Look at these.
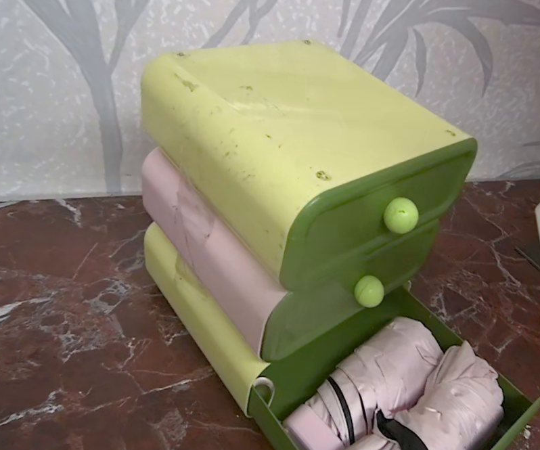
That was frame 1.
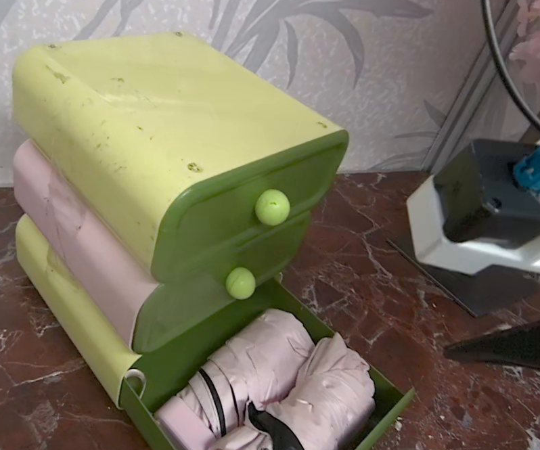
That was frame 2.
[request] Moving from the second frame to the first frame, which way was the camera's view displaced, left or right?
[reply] left
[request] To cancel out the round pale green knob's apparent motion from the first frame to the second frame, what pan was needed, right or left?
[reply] left
